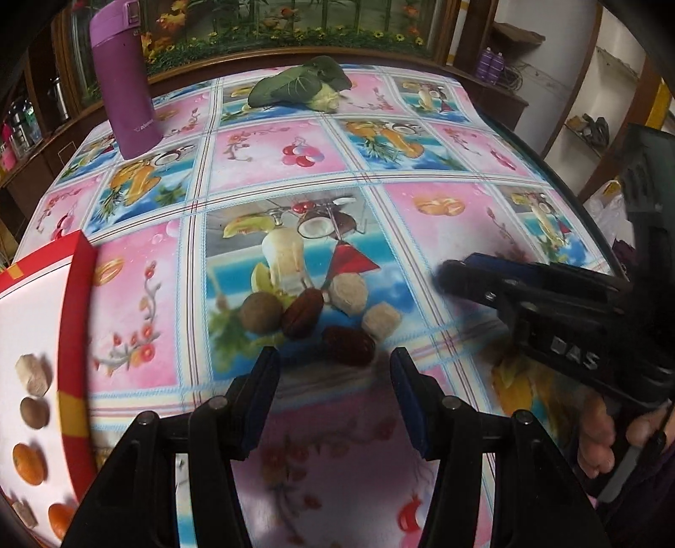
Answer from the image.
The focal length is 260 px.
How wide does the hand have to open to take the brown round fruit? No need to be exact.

22 mm.

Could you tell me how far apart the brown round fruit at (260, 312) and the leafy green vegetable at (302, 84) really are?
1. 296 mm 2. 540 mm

1

